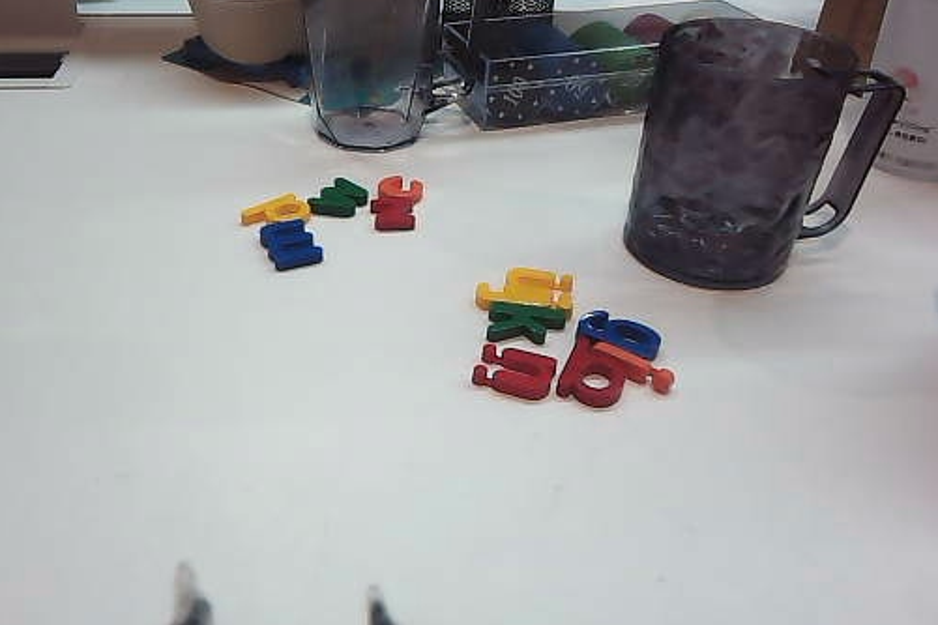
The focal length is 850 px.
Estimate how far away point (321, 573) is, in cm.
25.4
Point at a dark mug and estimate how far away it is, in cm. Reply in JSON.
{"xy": [747, 100], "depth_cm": 33.1}
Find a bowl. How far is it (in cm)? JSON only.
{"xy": [244, 25], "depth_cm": 53.9}
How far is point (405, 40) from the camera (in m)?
0.456
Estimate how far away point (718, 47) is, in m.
0.378
